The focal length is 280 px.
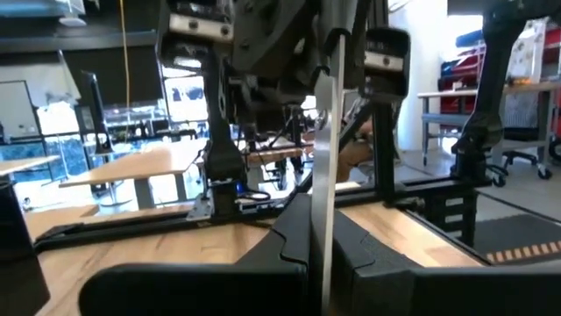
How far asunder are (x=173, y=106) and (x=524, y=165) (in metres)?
4.611

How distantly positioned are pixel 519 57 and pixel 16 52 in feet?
21.106

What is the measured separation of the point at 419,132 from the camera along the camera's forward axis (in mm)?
3912

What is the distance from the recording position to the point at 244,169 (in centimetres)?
59.4

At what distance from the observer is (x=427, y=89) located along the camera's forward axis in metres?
4.073

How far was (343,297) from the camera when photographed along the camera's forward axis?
0.215 feet

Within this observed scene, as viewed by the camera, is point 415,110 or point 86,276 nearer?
point 86,276

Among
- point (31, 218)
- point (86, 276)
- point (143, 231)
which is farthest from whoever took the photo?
point (31, 218)

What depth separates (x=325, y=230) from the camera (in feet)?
0.245

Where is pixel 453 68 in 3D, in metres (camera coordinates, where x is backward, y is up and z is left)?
(-3.884, 1.266, -2.353)

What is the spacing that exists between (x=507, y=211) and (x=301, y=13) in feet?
9.327

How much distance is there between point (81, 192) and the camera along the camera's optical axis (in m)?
3.585

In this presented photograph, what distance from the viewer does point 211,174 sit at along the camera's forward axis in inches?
22.43

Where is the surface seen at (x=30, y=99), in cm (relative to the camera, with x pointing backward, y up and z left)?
(-393.3, 85.4, 354.1)

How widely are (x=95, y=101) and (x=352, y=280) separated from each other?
430.8cm

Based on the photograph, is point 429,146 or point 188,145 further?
point 429,146

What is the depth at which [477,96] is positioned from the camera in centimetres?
63.0
